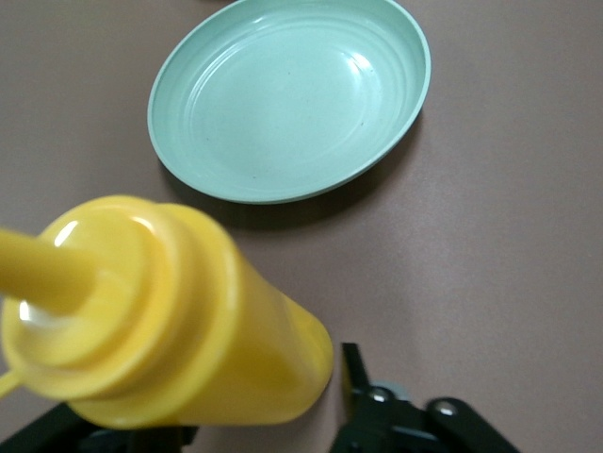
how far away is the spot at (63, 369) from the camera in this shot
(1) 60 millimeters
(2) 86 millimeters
1
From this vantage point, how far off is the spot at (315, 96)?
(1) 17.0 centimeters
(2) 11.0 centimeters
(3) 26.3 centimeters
3
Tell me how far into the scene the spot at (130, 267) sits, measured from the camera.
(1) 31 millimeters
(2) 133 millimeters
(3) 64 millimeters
3
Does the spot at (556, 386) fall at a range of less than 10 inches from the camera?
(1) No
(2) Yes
2
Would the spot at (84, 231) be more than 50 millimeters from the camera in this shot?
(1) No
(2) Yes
2
